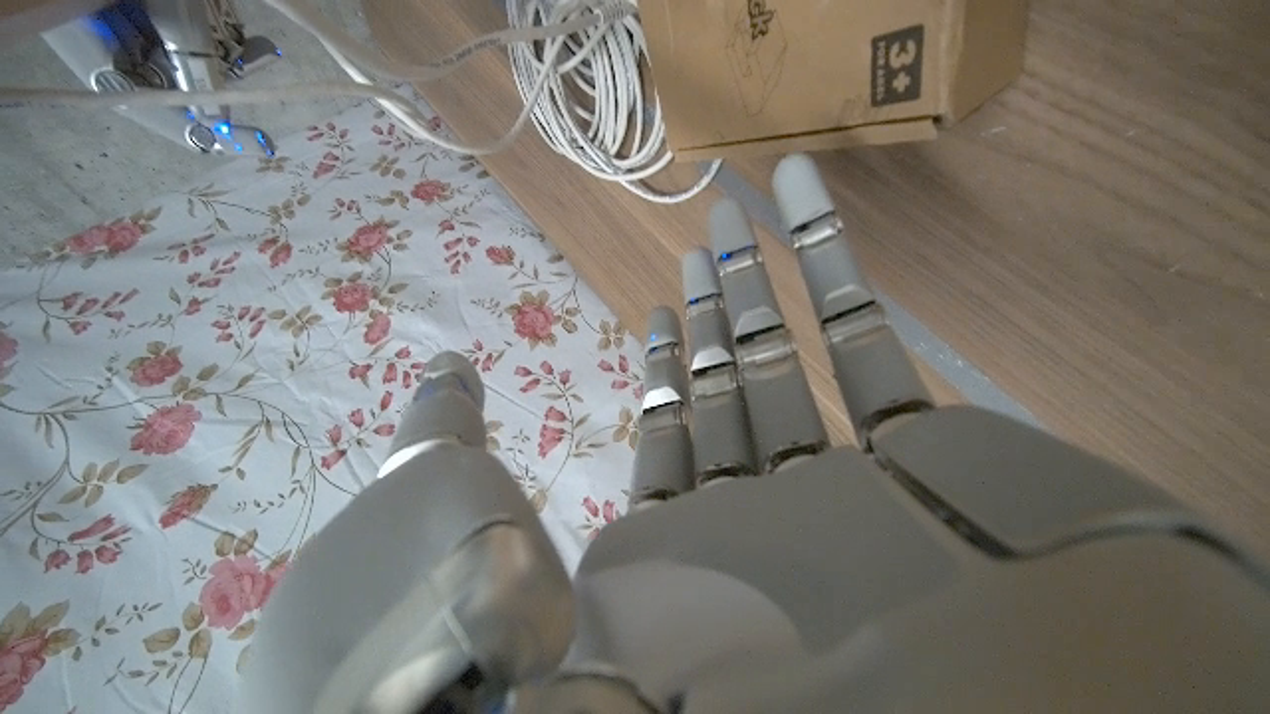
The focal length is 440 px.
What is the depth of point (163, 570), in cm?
40.2
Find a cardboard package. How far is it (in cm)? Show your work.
Position in the image: (786, 76)
Edges: (655, 80), (1011, 80)
Size in pixels = 1011 - 655 = 356 px
Actual size: about 15.4 cm
Depth = focal length * actual size / size in pixels = 440 * 15.4 / 356 = 19.0 cm
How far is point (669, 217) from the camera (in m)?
0.403
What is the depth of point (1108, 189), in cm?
17.6
